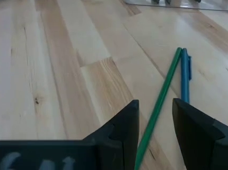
Prompt: What's the horizontal offset of the dark green pencil near (163, 93) from the tool tip in this view?
Response: right 1.7cm

Prompt: In 3D, how far are the fingertips from the teal-blue pen near (185, 75)?
Response: about 10.8cm

Prompt: Along the line the hand is pointing, how far ahead of the fingertips does the dark green pencil near (163, 93) lie?
Response: about 8.1cm

